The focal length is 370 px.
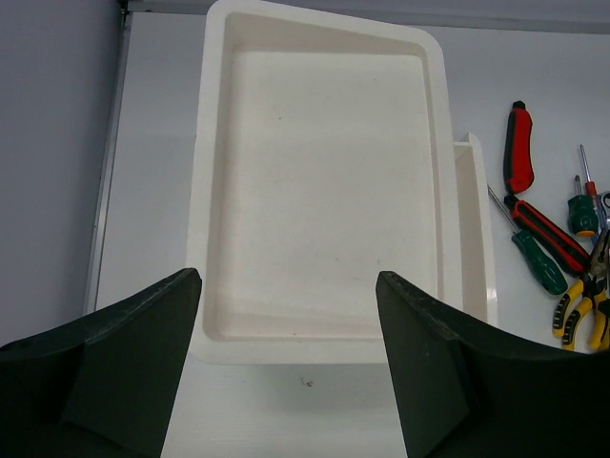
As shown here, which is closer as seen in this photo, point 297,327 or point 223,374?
point 297,327

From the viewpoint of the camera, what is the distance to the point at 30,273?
0.429 m

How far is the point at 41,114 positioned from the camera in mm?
432

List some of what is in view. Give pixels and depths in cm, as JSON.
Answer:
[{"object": "tall white plastic tray-topped box", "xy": [204, 190], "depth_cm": 25.0}]

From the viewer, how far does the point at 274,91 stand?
0.997 feet

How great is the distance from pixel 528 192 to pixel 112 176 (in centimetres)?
61.4

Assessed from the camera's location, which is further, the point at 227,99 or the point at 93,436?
the point at 227,99

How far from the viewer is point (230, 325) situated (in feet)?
0.850

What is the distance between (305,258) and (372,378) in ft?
0.954

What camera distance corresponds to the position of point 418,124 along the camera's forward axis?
30.2 cm

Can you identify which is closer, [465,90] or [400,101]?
[400,101]

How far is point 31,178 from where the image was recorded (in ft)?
1.387

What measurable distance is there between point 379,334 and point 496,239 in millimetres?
366

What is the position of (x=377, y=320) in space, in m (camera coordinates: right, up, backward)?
(0.055, -0.061, -0.266)

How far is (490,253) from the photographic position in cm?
52.9

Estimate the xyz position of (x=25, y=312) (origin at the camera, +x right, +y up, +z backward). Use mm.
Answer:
(-317, -89, -423)

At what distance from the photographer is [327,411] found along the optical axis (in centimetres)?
47.8

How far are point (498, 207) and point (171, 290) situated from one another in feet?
1.795
